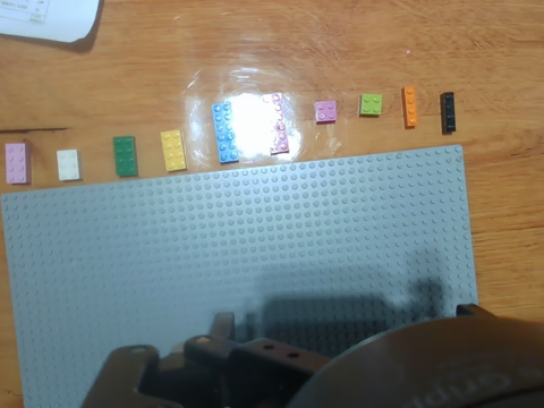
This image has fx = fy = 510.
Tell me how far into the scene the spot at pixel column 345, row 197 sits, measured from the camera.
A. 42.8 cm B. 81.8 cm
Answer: A
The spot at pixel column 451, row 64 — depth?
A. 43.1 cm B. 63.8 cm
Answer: A
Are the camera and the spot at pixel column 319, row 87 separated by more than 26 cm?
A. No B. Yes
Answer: B
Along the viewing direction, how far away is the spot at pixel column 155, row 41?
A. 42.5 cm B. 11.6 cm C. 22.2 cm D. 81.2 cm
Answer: A
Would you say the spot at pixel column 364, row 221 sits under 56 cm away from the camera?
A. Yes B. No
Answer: A
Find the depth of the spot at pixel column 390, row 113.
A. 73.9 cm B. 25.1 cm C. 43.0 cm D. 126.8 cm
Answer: C
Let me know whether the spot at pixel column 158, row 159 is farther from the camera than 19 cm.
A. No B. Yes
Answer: B
